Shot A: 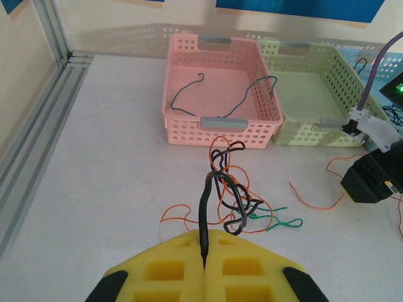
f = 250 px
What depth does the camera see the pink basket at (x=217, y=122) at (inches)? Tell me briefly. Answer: Somewhere near 16 inches.
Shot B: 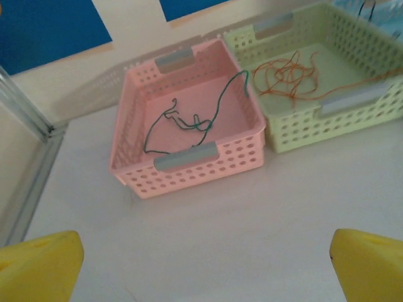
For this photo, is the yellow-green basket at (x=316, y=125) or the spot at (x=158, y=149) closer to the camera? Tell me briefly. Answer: The nearer one is the yellow-green basket at (x=316, y=125).
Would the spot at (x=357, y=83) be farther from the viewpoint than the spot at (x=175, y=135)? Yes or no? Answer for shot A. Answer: yes
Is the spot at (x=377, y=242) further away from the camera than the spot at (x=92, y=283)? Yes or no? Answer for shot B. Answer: no
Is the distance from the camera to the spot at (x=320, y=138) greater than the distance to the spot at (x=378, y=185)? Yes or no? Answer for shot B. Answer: yes
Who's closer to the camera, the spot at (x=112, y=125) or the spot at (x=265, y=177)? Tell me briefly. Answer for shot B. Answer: Going with the spot at (x=265, y=177).
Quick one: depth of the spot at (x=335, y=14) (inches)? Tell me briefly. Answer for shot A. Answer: 25 inches, roughly.
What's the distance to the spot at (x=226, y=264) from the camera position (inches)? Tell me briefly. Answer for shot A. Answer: Close to 3 inches.
